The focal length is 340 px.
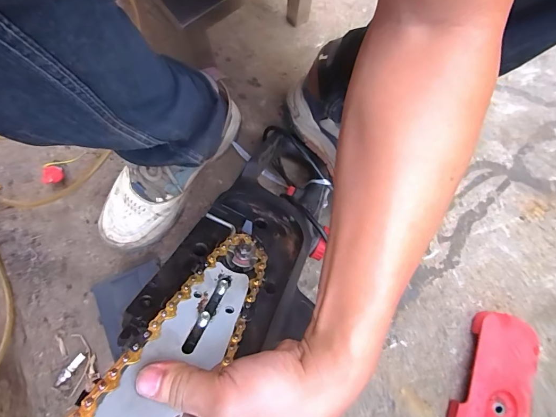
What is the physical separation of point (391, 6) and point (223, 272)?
0.230m

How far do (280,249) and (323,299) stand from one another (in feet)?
0.479

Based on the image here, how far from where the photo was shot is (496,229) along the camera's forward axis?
54.3cm

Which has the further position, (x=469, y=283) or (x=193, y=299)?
(x=469, y=283)

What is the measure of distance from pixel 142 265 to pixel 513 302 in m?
0.571

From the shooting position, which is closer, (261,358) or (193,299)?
(261,358)

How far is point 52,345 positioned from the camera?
0.500 meters

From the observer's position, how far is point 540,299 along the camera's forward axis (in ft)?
1.731

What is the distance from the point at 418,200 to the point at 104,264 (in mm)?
488

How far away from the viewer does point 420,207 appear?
194 millimetres

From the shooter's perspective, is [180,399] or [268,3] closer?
[180,399]

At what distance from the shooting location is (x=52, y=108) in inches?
8.25

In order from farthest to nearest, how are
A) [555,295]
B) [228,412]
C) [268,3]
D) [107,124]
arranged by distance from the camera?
[268,3] → [555,295] → [107,124] → [228,412]

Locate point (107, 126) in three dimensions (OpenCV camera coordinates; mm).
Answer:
(-134, -65, 261)

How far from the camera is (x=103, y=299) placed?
49.5 cm

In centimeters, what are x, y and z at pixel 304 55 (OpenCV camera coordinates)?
(4.7, -26.9, 58.3)

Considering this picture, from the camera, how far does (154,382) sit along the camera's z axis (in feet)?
0.666

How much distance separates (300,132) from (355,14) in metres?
0.275

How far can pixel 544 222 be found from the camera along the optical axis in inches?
21.49

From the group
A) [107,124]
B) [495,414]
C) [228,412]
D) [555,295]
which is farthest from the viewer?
[555,295]

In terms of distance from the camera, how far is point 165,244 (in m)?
0.525

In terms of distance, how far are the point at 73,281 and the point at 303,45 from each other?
0.542m

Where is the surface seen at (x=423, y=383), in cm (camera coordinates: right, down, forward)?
(21.1, 25.3, 49.3)
